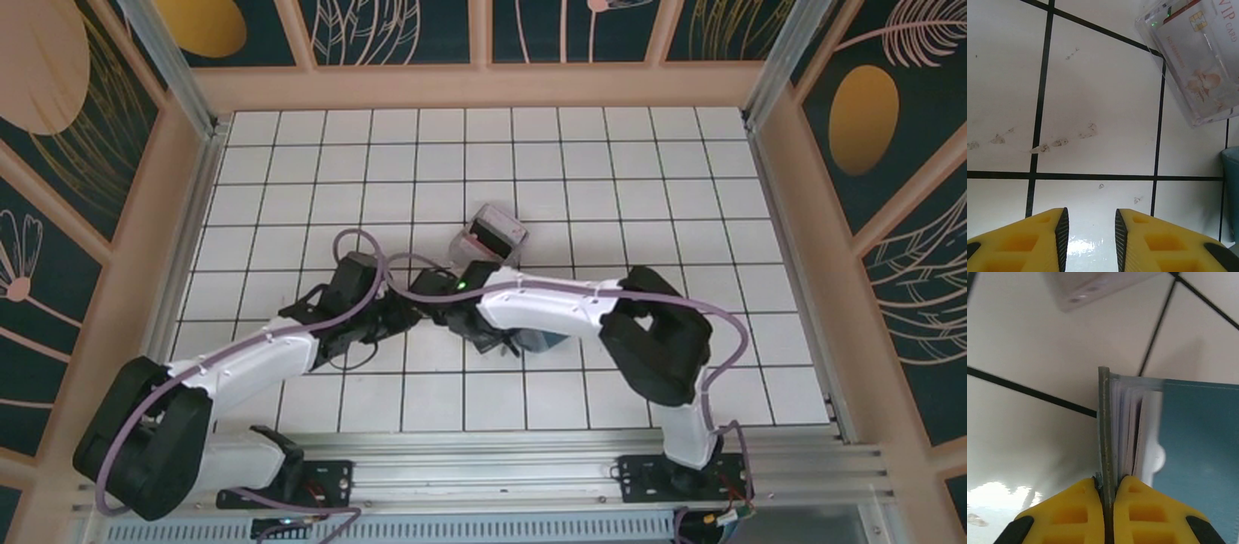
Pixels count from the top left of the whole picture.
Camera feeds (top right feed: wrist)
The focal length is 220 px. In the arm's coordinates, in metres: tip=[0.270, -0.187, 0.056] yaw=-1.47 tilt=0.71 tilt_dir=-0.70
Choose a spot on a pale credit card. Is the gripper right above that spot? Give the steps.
Pale credit card: pixel (1215, 51)
Spot straight below the gripper: (1049, 194)
Error right in the image ≈ 0.111 m
Error up in the image ≈ 0.097 m
Image right, in the arm's axes = (cos(yaw), sin(yaw)) = (cos(-1.47), sin(-1.47)) = (0.101, -0.995)
Image up, in the arm's axes = (-sin(yaw), cos(yaw)) = (0.995, 0.101)
Move = error right × image right + error up × image up = 0.111 × (0.101, -0.995) + 0.097 × (0.995, 0.101) = (0.108, -0.101) m
Target = tip + move = (0.270, -0.187) + (0.108, -0.101) = (0.378, -0.288) m
Distance to move = √(0.108² + (-0.101)²) = 0.148 m
Lined up (within 0.02 m)? 0.148 ≥ 0.02, so no
